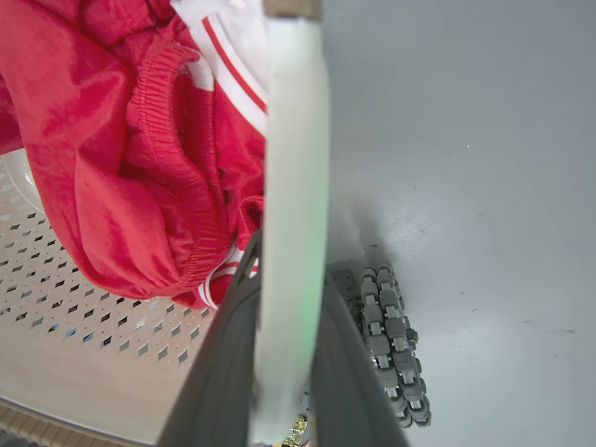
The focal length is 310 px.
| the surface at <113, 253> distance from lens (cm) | 15.3 |
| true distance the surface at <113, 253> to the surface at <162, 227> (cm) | 3.2 |
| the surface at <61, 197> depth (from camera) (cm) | 17.0 |
